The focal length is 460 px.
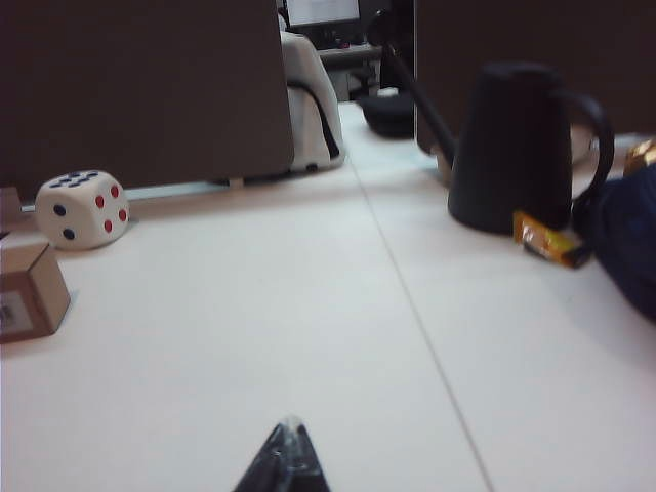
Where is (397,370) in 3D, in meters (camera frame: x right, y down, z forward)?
(0.048, 0.096, 0.356)

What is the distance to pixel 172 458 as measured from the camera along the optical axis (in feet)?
0.980

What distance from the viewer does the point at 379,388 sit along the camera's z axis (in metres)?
0.341

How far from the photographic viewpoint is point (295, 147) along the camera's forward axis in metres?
0.794

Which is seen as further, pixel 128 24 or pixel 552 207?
pixel 128 24

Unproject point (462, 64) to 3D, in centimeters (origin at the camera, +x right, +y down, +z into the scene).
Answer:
(19.3, -27.0, 70.0)

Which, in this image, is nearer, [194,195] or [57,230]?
[57,230]

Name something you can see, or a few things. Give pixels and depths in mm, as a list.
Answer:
- box (31, 290): 413 mm
- black watering can (515, 147): 513 mm
- large die (83, 208): 572 mm

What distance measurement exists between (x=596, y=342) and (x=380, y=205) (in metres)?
0.350

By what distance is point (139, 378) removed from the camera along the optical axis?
37.0 centimetres

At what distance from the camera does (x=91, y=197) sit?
577mm

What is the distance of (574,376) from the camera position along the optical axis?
338 millimetres

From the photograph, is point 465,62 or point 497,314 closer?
point 497,314

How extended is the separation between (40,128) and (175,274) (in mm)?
366

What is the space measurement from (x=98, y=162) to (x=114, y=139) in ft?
0.152

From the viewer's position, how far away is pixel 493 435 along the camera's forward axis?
0.977 ft

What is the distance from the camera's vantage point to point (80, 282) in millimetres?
523

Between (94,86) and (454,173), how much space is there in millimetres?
519
